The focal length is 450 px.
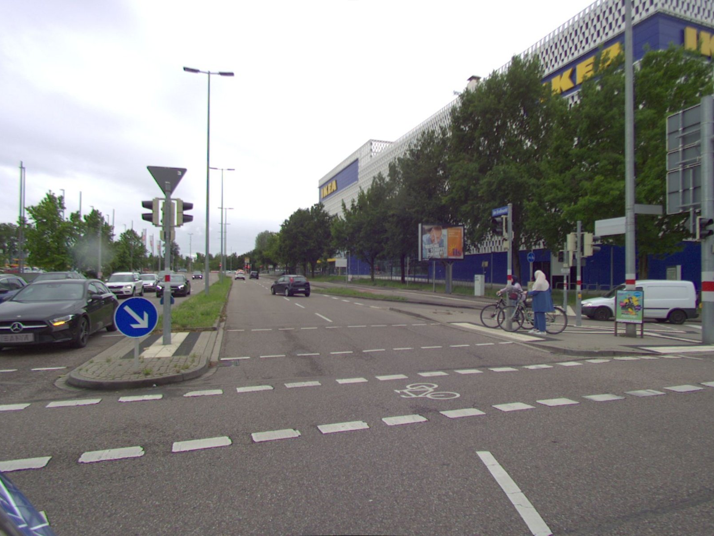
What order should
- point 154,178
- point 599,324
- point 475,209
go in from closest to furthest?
point 154,178, point 599,324, point 475,209

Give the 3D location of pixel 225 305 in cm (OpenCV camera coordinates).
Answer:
(-630, 175, 2123)

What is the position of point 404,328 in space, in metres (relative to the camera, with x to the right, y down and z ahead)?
(1.40, 1.75, 13.21)

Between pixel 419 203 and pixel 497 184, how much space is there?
519 inches

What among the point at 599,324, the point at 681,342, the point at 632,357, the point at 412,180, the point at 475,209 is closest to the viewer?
the point at 632,357

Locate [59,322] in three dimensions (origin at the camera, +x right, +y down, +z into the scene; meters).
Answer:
(-6.27, 1.12, 9.37)

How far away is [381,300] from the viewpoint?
29.2m

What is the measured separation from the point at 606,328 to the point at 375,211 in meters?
44.3

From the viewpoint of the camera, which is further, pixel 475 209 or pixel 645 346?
pixel 475 209

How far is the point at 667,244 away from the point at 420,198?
26.0 meters

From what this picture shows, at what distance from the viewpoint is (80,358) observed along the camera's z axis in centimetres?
846

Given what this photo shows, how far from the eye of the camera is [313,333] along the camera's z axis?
1185cm

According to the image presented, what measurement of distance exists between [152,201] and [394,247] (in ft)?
136

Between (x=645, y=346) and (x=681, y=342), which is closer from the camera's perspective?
(x=645, y=346)

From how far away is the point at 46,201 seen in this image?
51.9 meters

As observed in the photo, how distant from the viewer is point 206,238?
24.0 meters

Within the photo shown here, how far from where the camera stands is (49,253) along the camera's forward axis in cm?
5125

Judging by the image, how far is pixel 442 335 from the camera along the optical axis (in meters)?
11.8

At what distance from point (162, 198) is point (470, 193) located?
30.8 m

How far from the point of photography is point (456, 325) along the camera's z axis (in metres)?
14.0

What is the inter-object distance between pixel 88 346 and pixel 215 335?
2.82m

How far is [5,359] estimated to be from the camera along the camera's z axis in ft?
27.6

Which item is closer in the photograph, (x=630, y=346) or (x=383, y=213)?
(x=630, y=346)
